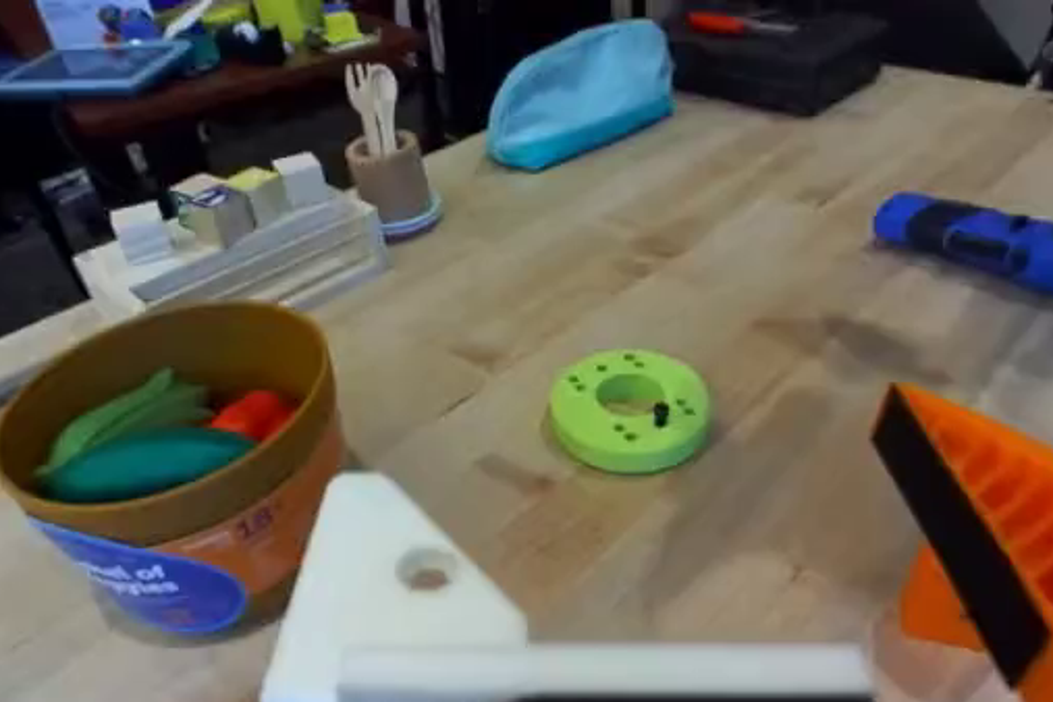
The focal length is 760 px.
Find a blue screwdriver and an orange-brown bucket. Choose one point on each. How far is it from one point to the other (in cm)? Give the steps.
Blue screwdriver: at (1037, 256), depth ≈ 48.2 cm
Orange-brown bucket: at (177, 478), depth ≈ 28.8 cm
Difference in the image plane ≈ 47.4 cm
Depth difference = 48.2 - 28.8 = 19.4 cm
Total distance = √(difference in the image plane² + depth difference²) = √(47.4² + 19.4²) = 51.2 cm
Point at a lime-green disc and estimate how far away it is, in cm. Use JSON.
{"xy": [632, 408], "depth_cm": 43.5}
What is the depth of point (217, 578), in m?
0.308
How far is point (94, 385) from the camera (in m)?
0.359
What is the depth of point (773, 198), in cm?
63.6
